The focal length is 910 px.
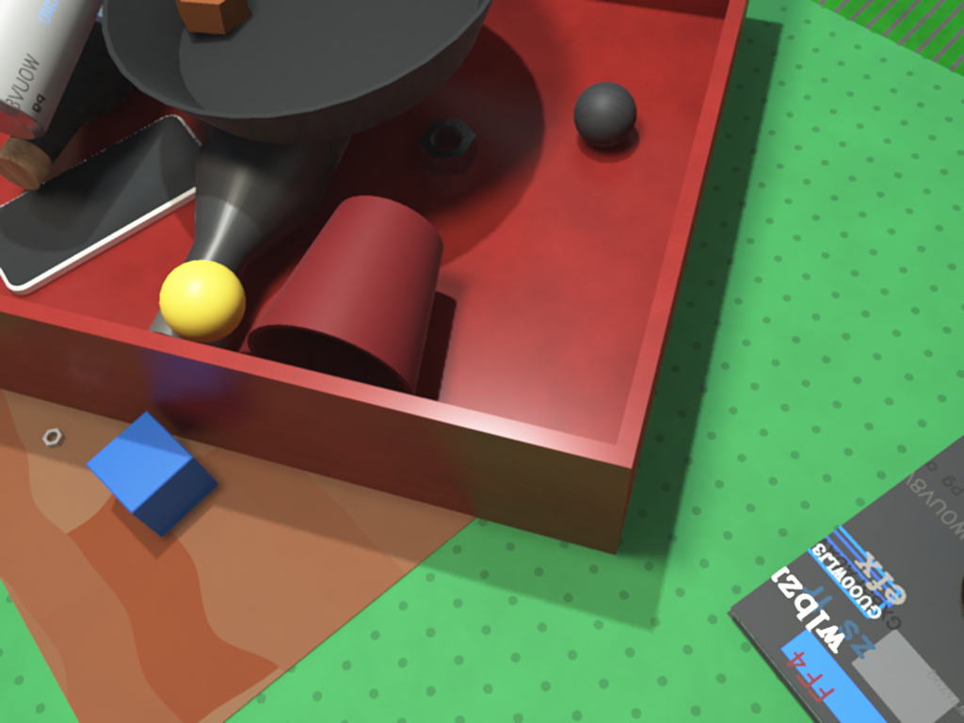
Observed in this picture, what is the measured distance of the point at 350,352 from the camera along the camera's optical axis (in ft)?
1.72

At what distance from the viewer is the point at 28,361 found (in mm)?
479

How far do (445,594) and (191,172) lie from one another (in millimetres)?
325

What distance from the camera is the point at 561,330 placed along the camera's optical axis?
0.53 meters

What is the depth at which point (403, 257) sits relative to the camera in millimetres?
473

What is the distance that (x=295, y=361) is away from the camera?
20.04 inches

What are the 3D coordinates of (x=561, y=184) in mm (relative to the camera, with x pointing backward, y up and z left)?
(-580, 113, -51)

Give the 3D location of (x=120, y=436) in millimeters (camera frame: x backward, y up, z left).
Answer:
(-475, -39, 188)

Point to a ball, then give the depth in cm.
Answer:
[604,114], 56.0 cm

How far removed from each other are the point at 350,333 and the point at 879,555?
0.28m

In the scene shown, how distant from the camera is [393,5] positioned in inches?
21.51

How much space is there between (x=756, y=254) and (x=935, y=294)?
0.10 metres

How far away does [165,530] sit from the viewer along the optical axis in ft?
1.60

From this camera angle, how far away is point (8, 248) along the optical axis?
1.903 ft

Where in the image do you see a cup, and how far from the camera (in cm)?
[358, 297], 44.9 cm

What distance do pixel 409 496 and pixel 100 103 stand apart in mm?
348

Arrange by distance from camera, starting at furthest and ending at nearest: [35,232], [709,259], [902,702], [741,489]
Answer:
[35,232] > [709,259] > [741,489] > [902,702]

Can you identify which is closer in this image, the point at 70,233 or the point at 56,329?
the point at 56,329

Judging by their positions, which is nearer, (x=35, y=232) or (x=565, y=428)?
(x=565, y=428)
